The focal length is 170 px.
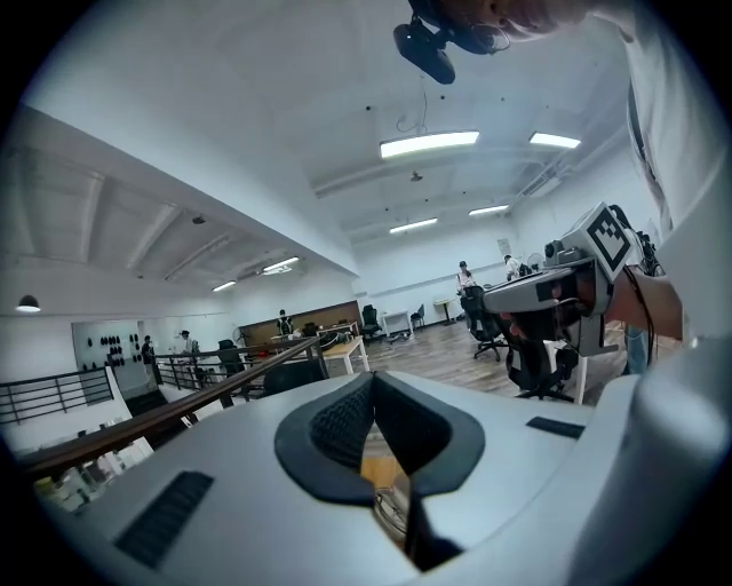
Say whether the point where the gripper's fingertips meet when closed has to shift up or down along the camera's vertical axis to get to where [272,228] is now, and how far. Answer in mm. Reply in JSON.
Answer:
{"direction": "up", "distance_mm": 629}

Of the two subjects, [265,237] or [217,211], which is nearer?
[217,211]

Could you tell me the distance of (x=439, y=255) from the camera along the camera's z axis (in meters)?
5.01

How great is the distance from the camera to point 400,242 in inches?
201.88

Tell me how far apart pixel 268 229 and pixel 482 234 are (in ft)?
19.23

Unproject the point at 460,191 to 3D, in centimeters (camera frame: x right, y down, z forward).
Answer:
(233.0, -247.2, 369.1)

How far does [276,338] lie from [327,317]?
6.451 feet

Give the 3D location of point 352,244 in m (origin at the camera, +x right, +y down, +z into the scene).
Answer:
(-0.454, -1.404, 5.190)

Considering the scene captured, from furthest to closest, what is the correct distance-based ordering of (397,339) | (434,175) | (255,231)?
(397,339) > (434,175) > (255,231)

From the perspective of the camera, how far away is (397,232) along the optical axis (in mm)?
5081

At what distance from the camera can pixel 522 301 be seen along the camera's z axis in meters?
0.13

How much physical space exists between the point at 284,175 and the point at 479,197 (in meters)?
4.65

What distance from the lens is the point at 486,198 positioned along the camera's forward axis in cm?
382.0

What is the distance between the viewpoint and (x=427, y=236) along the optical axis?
197.91 inches

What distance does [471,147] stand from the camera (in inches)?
89.66

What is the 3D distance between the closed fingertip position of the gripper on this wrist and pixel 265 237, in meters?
1.85

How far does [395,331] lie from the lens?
5185 millimetres

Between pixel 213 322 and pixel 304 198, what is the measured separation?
5.61 meters

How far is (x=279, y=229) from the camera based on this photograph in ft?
5.11

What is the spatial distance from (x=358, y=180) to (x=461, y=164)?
1.90 meters

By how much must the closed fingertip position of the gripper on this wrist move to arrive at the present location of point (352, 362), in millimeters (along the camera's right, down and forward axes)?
(-333, 1544, 3513)

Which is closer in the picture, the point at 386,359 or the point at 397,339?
the point at 386,359

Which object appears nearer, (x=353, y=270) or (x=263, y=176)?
(x=263, y=176)

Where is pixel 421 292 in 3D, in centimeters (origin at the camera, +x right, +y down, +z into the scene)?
(164.5, 7.8, 512.8)

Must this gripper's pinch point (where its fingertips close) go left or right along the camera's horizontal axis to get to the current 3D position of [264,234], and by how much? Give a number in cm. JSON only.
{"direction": "left", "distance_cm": 99.1}

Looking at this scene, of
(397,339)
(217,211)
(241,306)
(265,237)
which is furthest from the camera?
(241,306)

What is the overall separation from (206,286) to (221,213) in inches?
227.42
